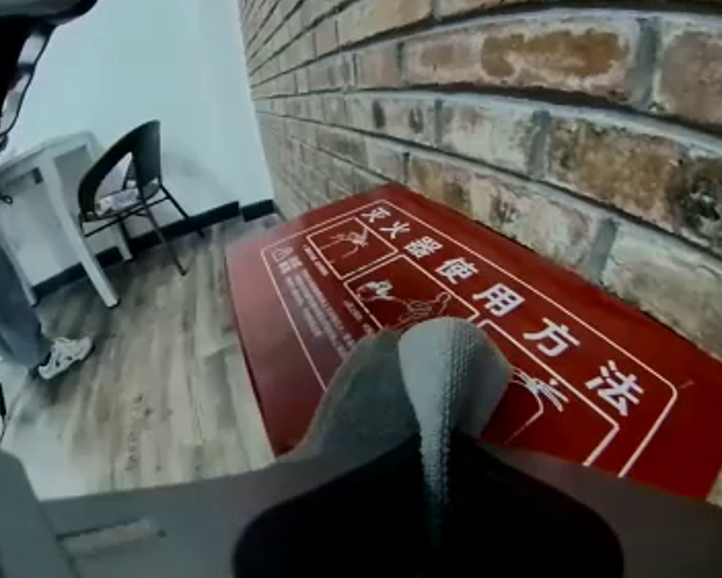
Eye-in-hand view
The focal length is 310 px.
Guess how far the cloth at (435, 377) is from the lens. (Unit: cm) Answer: Maybe 10.3 centimeters.
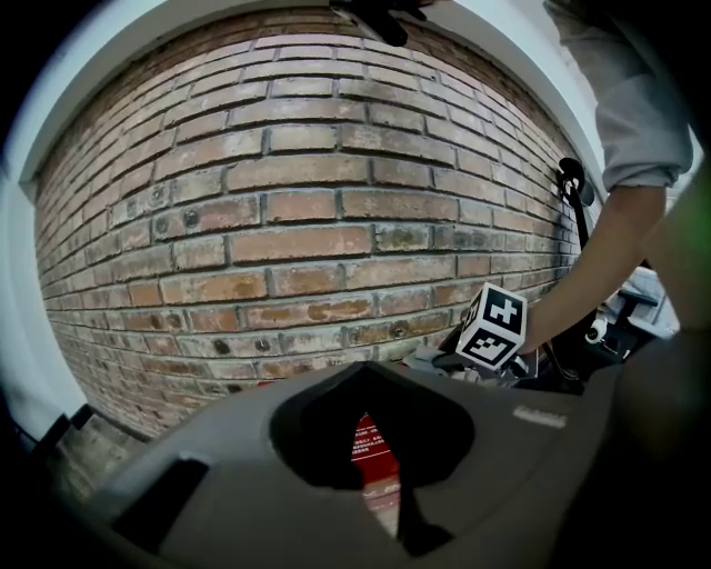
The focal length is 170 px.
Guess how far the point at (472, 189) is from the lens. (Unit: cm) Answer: Maybe 29.8 centimeters.
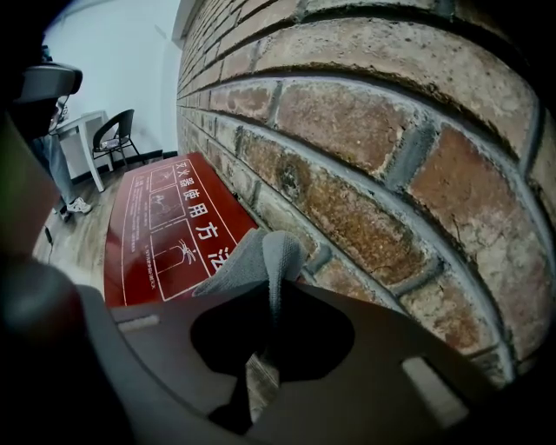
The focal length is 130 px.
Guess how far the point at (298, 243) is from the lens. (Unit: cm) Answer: Maybe 11.9 centimeters.
